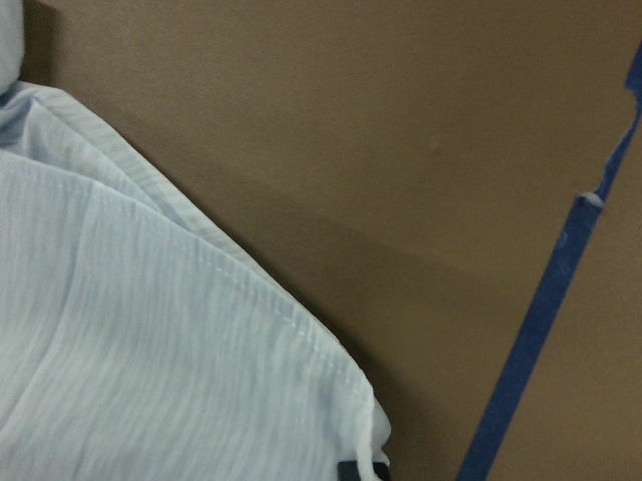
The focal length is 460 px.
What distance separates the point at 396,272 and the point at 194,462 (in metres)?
0.104

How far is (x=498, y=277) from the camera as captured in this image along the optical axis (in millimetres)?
173

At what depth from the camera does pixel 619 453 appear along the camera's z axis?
0.552 ft

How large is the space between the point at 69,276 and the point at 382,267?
0.406 ft

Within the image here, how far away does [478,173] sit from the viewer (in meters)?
0.174

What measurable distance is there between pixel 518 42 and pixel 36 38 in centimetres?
19.3

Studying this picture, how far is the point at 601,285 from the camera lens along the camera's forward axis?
0.554ft

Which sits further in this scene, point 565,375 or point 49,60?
point 49,60

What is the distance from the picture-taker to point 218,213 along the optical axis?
184 millimetres

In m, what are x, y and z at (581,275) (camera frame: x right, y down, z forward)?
(0.095, 0.013, 0.170)

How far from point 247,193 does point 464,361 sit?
105mm

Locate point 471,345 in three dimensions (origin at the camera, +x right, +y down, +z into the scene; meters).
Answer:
(0.056, 0.040, 0.174)

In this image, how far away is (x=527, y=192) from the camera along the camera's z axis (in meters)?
0.172

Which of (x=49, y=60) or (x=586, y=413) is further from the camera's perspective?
(x=49, y=60)

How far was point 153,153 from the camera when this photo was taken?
188mm

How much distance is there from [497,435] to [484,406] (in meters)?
0.012

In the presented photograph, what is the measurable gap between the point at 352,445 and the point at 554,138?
0.131 meters

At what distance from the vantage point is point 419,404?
176 mm

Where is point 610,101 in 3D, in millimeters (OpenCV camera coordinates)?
(105, -50, 169)

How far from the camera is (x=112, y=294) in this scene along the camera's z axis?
7.18 inches
